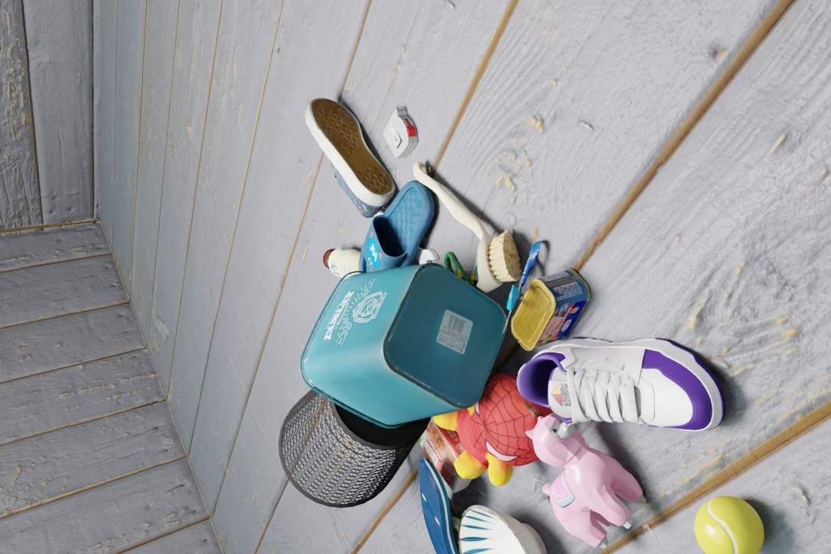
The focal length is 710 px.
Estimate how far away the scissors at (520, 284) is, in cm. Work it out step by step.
Edge pixels: (542, 241), (506, 317)
Physical size across the line of sight ≈ 10.5 cm
Size in pixels = sqrt((542 - 506)^2 + (317 - 241)^2) = 84 px
Depth = focal length * physical size / size in pixels = 710 * 10.5 / 84 = 88.8 cm
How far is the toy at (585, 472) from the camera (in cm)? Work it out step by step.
Edge pixels: (527, 432), (628, 519)
Physical size across the line of sight ≈ 16.0 cm
Size in pixels = sqrt((628 - 527)^2 + (519 - 432)^2) = 133 px
Depth = focal length * physical size / size in pixels = 710 * 16.0 / 133 = 85.4 cm
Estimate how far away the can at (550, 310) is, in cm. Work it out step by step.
Edge pixels: (574, 269), (526, 351)
Physical size across the line of sight ≈ 11.5 cm
Size in pixels = sqrt((574 - 526)^2 + (351 - 269)^2) = 95 px
Depth = focal length * physical size / size in pixels = 710 * 11.5 / 95 = 85.9 cm
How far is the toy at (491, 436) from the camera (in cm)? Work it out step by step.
Edge pixels: (456, 474), (548, 409)
Physical size across the line of sight ≈ 15.3 cm
Size in pixels = sqrt((548 - 456)^2 + (474 - 409)^2) = 113 px
Depth = focal length * physical size / size in pixels = 710 * 15.3 / 113 = 96.1 cm
